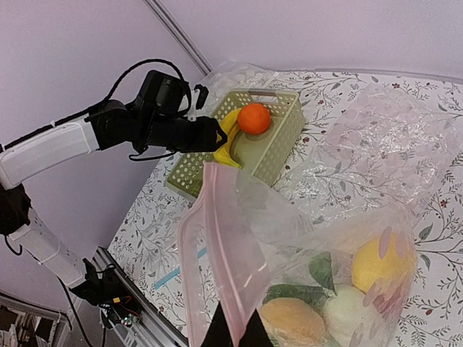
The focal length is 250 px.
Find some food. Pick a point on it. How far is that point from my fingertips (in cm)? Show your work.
Where the fingertips would meet: pixel (236, 298), depth ≈ 9.3 cm
Food: pixel (255, 119), depth ≈ 53.8 cm
Ahead = object depth - fingertip depth = 53.8 - 9.3 = 44.5 cm
Right of the fingertips ≈ 4.8 cm
Down from the fingertips ≈ -16.9 cm
Straight-line distance = sqrt(ahead^2 + right^2 + down^2) = sqrt(44.5^2 + 4.8^2 + (-16.9)^2) = 47.8 cm
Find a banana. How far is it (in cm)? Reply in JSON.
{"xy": [222, 155], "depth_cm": 54.3}
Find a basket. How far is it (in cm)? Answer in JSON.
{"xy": [264, 164], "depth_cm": 44.7}
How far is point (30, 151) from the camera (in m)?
0.277
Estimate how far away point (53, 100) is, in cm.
52.2
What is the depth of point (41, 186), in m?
0.539
